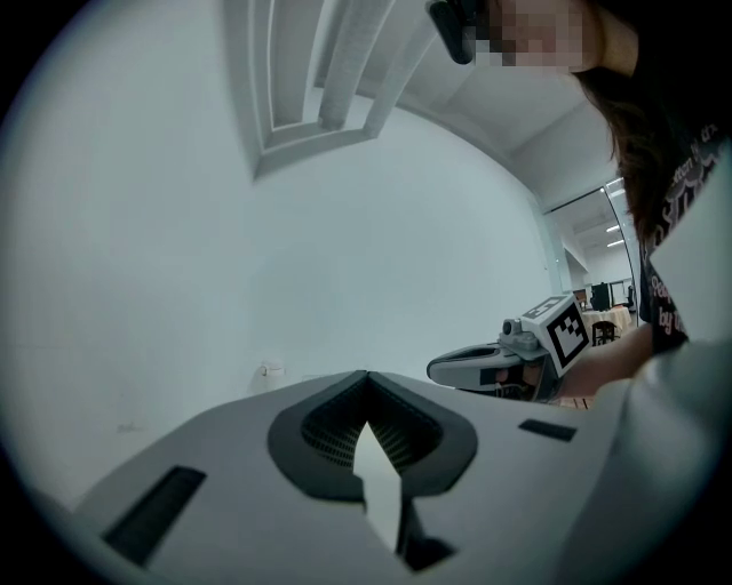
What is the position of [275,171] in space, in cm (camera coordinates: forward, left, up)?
(53.5, 34.9, 45.5)

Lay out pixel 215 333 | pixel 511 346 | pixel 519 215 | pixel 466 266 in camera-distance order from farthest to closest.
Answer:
pixel 519 215 > pixel 466 266 > pixel 215 333 > pixel 511 346

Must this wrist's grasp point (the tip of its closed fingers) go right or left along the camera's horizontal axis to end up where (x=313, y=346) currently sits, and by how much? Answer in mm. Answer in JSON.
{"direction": "left", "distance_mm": 170}

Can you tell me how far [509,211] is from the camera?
106.3 centimetres

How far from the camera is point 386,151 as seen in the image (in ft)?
2.40

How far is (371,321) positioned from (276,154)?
76.1cm

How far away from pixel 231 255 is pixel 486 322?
1088mm

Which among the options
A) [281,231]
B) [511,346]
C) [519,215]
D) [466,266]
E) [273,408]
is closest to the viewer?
[273,408]

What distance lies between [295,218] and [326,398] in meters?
0.60

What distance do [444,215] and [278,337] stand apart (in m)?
0.88

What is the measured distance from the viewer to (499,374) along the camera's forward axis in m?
0.15

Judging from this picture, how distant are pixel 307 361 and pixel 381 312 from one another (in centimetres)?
29.1

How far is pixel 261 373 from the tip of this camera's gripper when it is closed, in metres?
0.46

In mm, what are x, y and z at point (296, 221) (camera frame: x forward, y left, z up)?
(542, 239, 240)

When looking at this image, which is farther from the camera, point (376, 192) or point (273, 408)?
point (376, 192)

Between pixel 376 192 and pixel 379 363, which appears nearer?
pixel 379 363

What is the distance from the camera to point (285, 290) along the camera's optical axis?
50.0 centimetres

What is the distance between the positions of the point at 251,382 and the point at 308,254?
0.43 metres

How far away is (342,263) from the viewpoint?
0.57 meters

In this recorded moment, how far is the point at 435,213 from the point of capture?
75.7cm

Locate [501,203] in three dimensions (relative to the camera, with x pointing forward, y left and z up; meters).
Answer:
(1.035, -1.027, 0.666)

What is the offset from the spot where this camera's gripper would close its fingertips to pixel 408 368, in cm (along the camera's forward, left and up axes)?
(48.4, -14.7, -23.3)

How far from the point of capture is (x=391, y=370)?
1.879 ft

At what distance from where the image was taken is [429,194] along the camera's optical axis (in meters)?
0.77

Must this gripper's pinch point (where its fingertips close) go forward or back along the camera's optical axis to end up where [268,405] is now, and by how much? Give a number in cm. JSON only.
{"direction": "back", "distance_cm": 4.7}

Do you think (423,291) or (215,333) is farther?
(423,291)

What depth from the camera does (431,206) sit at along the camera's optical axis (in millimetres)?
757
